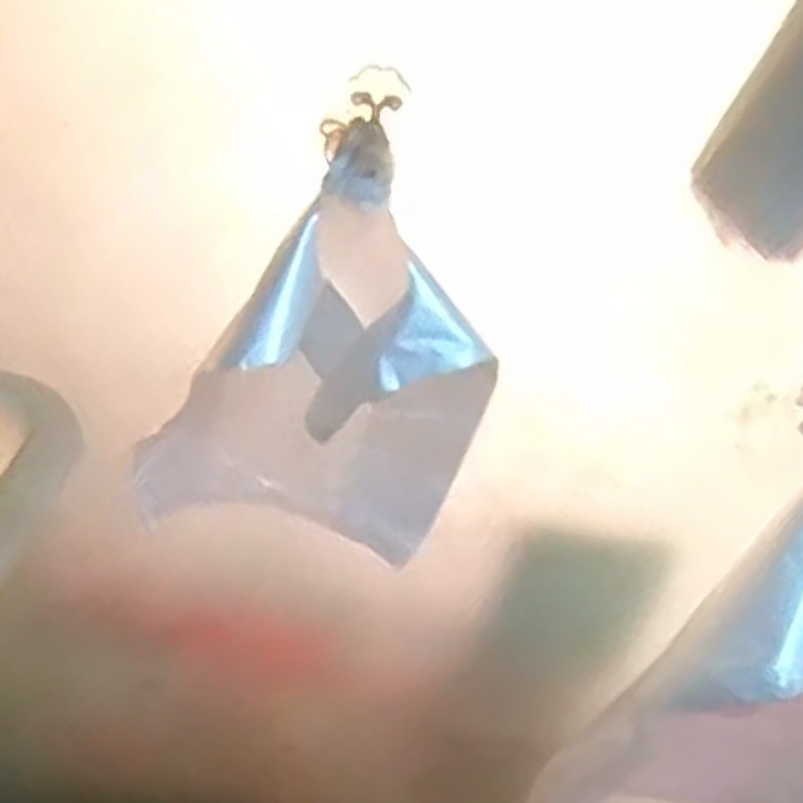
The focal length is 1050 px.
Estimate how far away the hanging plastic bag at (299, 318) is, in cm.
48.0
